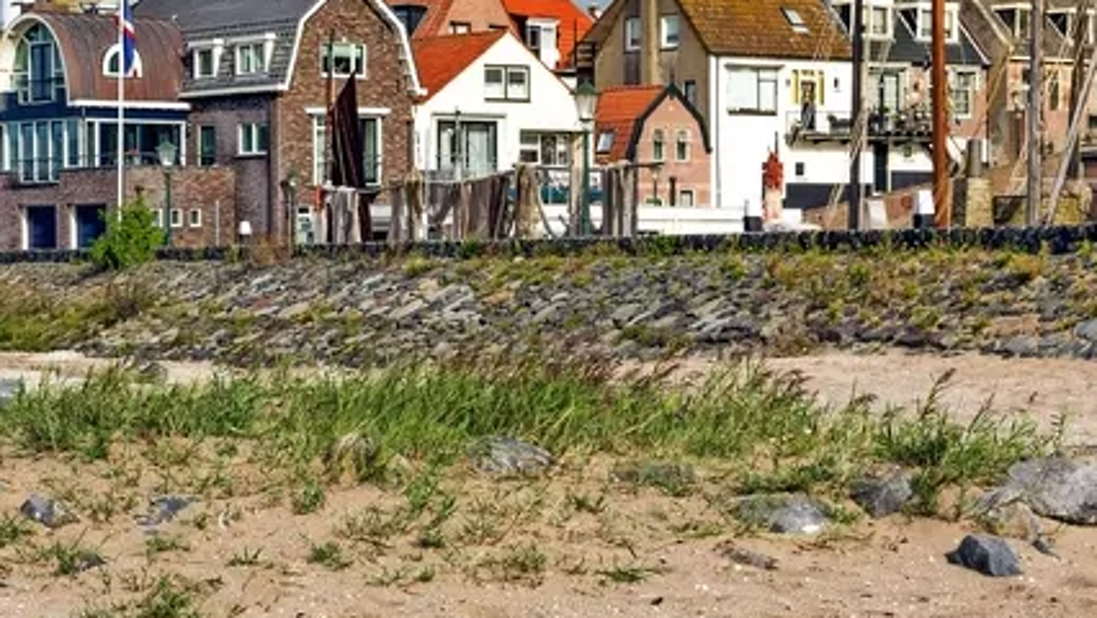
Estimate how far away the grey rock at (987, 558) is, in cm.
1228.1
